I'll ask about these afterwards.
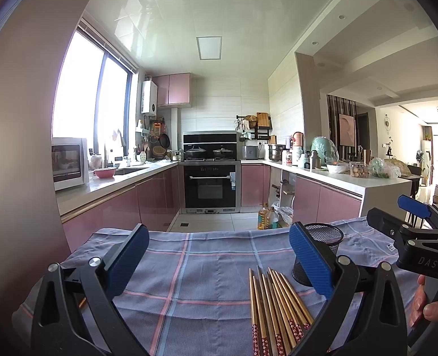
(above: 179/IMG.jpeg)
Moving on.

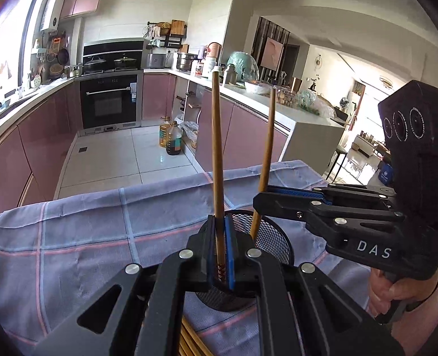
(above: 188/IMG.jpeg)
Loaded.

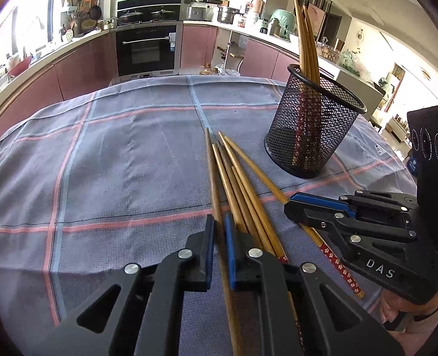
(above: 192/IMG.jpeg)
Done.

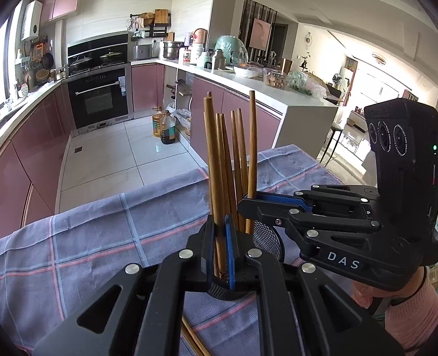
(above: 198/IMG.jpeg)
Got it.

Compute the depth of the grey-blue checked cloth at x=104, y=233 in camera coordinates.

23 cm.

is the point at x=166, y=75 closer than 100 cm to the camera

No.

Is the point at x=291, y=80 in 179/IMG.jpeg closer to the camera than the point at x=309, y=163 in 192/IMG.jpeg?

No.

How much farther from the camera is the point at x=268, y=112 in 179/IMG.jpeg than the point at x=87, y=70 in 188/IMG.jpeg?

155 cm.

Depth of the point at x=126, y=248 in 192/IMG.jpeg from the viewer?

11 cm.

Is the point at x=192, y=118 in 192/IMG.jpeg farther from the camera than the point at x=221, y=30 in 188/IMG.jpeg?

No.

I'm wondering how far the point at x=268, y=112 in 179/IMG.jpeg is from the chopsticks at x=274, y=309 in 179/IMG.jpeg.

315 cm.

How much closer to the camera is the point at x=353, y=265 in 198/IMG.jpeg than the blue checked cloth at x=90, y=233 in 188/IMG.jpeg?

13 cm.

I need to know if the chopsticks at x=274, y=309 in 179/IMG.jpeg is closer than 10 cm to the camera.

No.

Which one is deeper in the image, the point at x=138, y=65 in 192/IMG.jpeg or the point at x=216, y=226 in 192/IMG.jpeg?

The point at x=138, y=65 in 192/IMG.jpeg.

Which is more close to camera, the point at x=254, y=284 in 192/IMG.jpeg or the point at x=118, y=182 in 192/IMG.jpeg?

The point at x=254, y=284 in 192/IMG.jpeg.

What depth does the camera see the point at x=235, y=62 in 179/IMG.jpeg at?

218 cm.

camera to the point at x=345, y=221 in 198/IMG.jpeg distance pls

9 cm.

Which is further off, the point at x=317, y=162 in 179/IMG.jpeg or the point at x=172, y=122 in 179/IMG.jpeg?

The point at x=172, y=122 in 179/IMG.jpeg.

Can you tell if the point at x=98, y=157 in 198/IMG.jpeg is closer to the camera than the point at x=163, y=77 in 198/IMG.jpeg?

Yes.

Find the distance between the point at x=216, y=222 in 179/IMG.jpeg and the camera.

227 cm.

